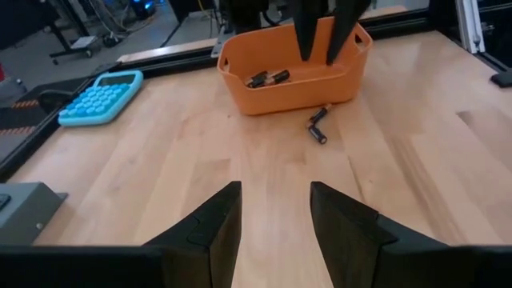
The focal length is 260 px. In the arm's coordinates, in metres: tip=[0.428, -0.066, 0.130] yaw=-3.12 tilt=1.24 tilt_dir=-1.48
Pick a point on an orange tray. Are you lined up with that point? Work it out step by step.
Orange tray: at (262, 50)
Going straight down, the gripper lands: below the image
Gap right in the image ≈ -0.017 m
Gap up in the image ≈ 0.359 m
Image right, in the arm's axes = (cos(yaw), sin(yaw)) = (cos(-3.12), sin(-3.12)) = (-1.000, -0.022)
Image up, in the arm's axes = (-sin(yaw), cos(yaw)) = (0.022, -1.000)
Move = gap right × image right + gap up × image up = -0.017 × (-1.000, -0.022) + 0.359 × (0.022, -1.000) = (0.025, -0.359) m
New position = tip + move = (0.428, -0.066) + (0.025, -0.359) = (0.453, -0.425) m
Distance to move = √(0.025² + (-0.359)²) = 0.360 m
Lined up (within 0.02 m)? 0.360 ≥ 0.02, so no
